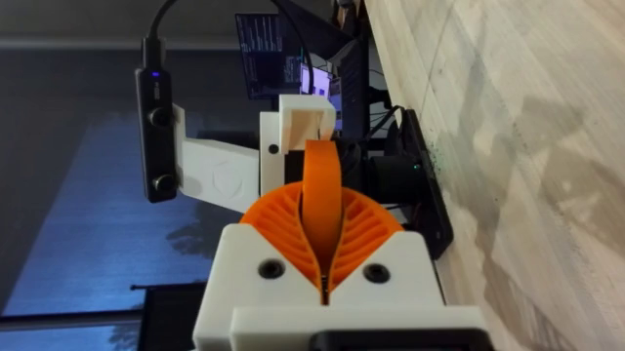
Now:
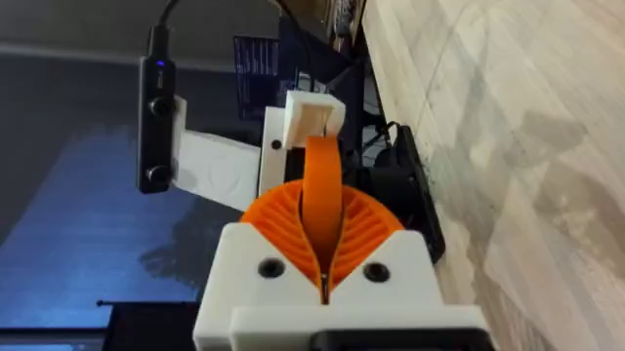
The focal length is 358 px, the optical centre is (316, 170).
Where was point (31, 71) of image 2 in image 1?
[41, 66]
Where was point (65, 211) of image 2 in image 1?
[90, 201]
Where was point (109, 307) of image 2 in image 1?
[143, 291]
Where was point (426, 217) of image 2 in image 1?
[433, 206]
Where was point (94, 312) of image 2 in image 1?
[126, 295]
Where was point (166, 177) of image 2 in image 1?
[172, 186]
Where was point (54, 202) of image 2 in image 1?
[78, 193]
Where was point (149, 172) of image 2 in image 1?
[156, 181]
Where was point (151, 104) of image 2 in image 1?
[150, 116]
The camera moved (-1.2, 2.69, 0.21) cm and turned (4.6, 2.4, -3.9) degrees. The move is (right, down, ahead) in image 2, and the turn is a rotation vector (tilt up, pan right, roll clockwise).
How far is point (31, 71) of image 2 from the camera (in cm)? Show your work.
In image 1: (41, 66)
Lens distortion: small
Corrected for the turn = (41, 66) rotated by (-4.6, -2.4, 3.9) degrees = (30, 75)
Shift in y = 75 − 71 = 4 px, too small to triangulate
Depth ≈ 278.0 cm
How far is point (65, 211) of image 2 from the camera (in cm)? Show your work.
In image 1: (90, 201)
Lens distortion: small
Corrected for the turn = (90, 201) rotated by (-4.6, -2.4, 3.9) degrees = (64, 215)
Shift in y = 215 − 211 = 4 px, too small to triangulate
Depth ≈ 219.6 cm
